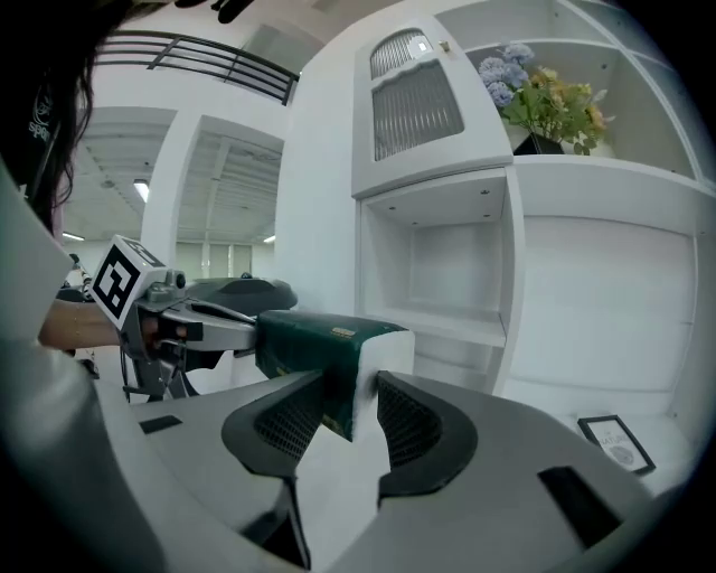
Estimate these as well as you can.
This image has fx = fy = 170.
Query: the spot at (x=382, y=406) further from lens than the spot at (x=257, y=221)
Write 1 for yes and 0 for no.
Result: 0
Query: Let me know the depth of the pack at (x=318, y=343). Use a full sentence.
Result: The range from the camera to the pack at (x=318, y=343) is 11.0 centimeters.
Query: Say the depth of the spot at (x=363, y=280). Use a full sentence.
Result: From where the picture was taken, the spot at (x=363, y=280) is about 35.4 centimeters away.
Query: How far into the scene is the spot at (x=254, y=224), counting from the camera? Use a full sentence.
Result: The camera's distance to the spot at (x=254, y=224) comes out to 391.7 centimeters.
